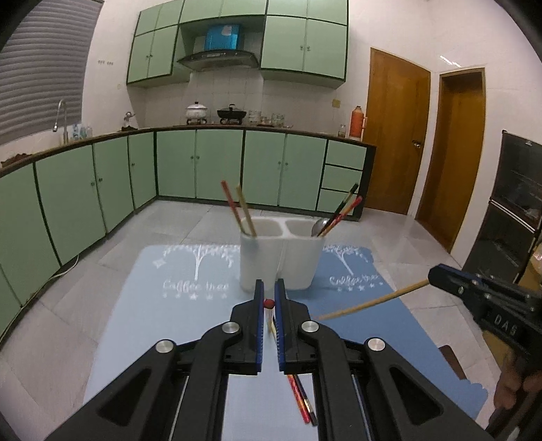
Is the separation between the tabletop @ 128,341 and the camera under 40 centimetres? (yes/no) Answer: yes
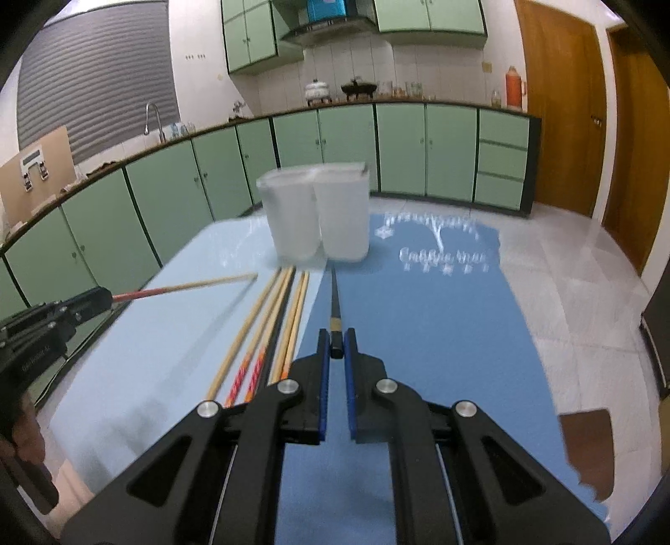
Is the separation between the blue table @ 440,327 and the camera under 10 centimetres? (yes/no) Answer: no
